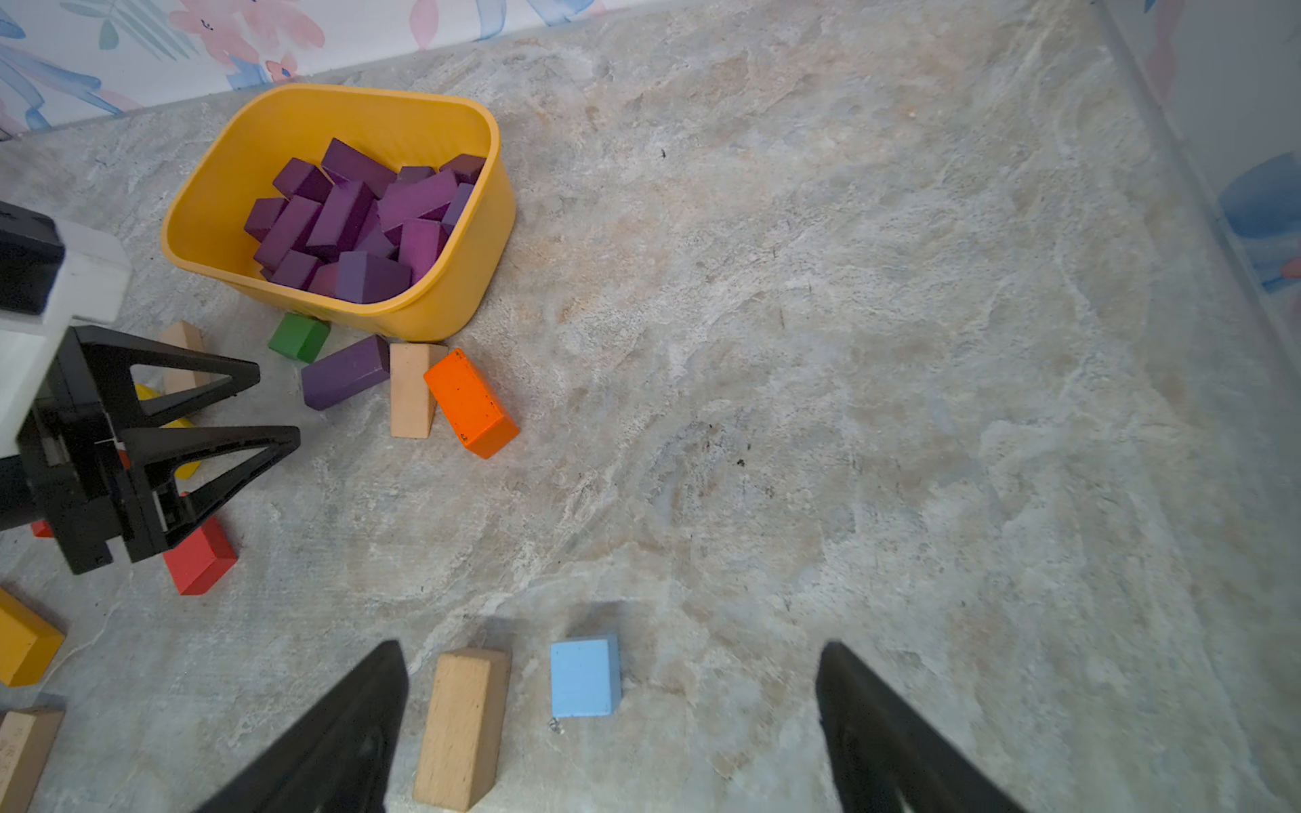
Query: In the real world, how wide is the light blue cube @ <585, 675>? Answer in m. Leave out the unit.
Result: 0.036
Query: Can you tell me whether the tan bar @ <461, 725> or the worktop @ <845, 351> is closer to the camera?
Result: tan bar
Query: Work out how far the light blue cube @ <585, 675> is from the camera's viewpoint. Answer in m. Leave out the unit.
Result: 0.240
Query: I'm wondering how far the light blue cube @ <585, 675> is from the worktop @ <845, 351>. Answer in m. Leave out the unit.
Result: 0.246
